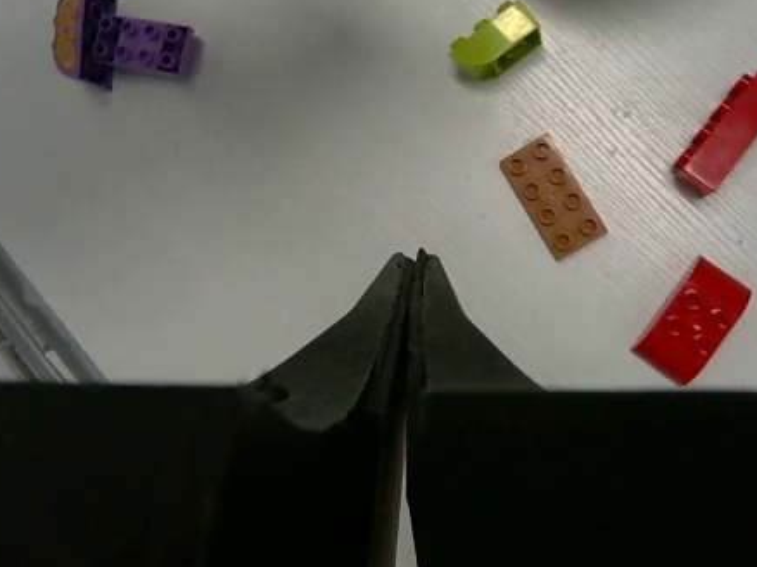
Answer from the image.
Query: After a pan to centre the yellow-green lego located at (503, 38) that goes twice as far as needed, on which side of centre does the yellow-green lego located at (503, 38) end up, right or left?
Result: left
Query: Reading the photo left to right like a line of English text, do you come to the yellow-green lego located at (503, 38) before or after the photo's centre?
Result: after
